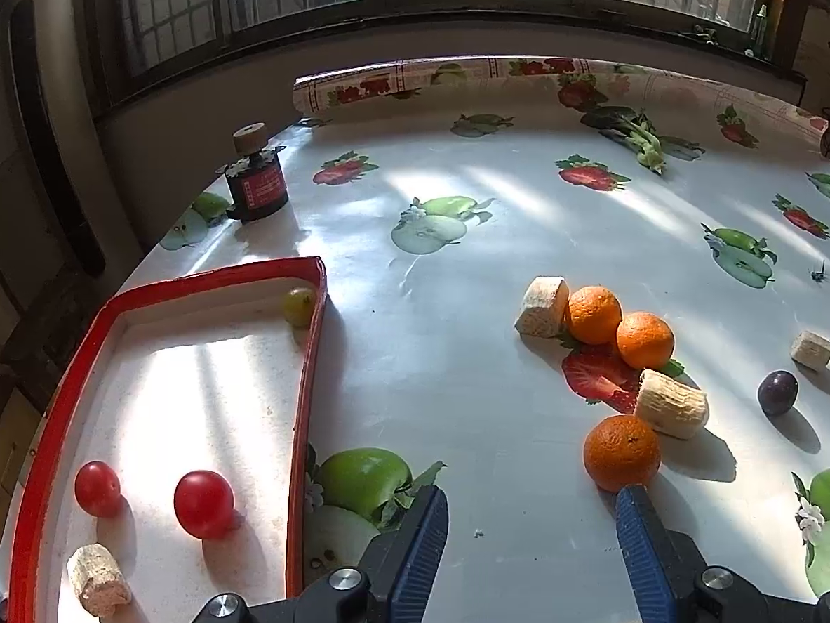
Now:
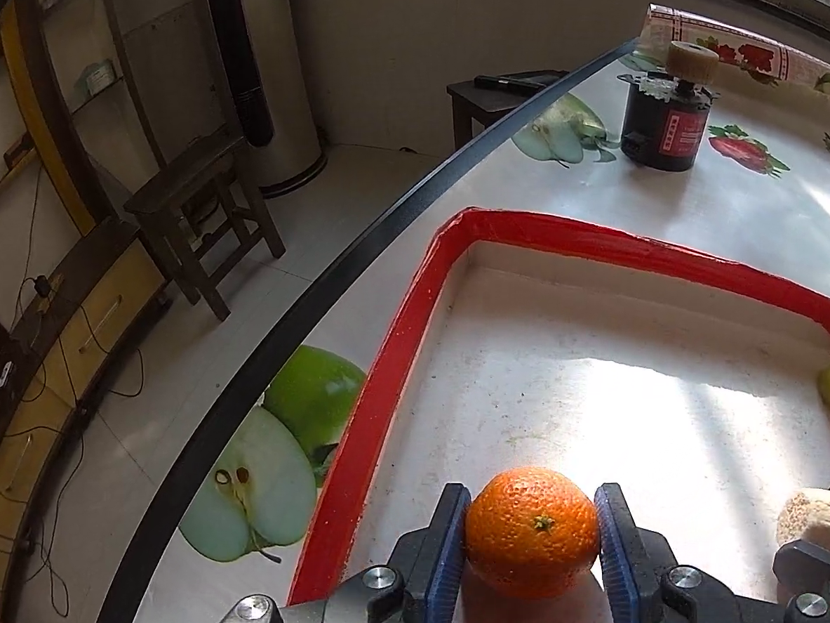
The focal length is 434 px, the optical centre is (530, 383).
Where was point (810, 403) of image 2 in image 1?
[279, 330]
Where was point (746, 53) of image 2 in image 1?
[367, 86]
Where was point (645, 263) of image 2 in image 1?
[183, 291]
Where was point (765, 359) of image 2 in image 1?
[254, 316]
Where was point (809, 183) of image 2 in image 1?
[393, 170]
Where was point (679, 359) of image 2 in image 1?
[200, 336]
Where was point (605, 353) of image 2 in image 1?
[166, 347]
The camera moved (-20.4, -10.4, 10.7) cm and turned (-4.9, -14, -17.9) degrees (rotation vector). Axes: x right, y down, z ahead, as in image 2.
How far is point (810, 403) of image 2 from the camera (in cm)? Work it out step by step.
Match in image 1: (279, 330)
Lens distortion: too large to triangulate
Depth by eye ≈ 16.5 cm
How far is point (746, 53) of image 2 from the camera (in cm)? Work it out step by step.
Match in image 1: (367, 86)
Lens distortion: too large to triangulate
Depth by eye ≈ 32.1 cm
